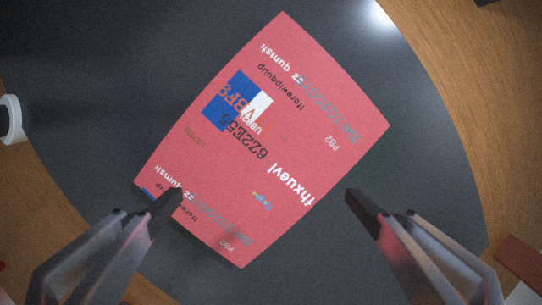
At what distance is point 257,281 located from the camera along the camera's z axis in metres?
0.283

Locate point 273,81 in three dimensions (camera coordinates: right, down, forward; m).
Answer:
(0.003, -0.067, 0.208)

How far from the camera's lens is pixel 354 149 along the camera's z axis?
227 millimetres

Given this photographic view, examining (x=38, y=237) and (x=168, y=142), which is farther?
(x=38, y=237)

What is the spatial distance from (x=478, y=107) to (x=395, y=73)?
1266 mm

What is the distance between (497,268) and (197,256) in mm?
2916

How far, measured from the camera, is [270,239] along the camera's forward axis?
244 mm

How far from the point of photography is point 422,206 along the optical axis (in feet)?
0.898

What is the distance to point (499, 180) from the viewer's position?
103.1 centimetres

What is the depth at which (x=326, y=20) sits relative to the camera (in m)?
0.217

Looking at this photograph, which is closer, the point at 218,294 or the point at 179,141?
the point at 179,141

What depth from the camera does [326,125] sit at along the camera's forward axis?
220 mm

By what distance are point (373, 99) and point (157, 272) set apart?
37.5 centimetres

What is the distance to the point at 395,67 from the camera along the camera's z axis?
23.1 cm

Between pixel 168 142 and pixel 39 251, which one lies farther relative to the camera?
pixel 39 251

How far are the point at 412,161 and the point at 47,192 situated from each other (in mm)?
1689

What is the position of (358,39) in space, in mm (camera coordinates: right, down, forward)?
(100, -129, 222)
